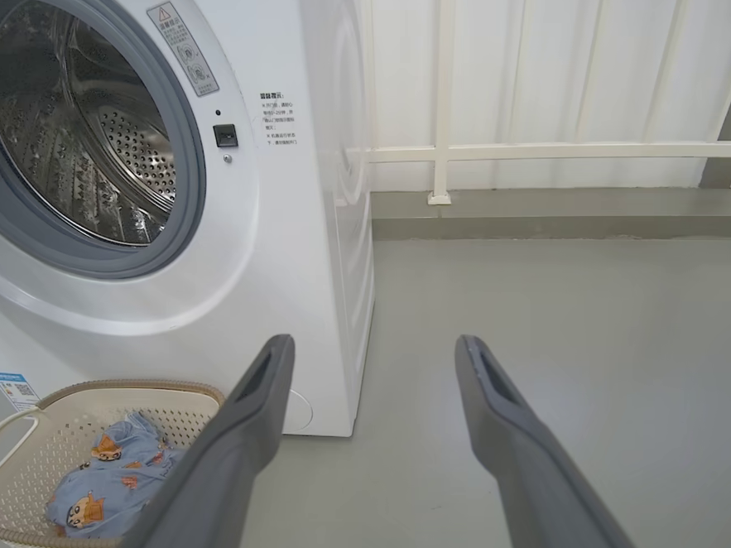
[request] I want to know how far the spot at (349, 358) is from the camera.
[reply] It's about 22.5 in away.
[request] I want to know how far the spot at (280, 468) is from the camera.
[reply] It's about 22.8 in away.
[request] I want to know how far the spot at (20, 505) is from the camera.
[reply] It's about 18.9 in away.
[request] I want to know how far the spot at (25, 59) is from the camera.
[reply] It's about 19.1 in away.
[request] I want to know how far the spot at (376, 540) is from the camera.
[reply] It's about 19.2 in away.
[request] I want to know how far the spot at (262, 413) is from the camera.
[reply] It's about 3.0 in away.
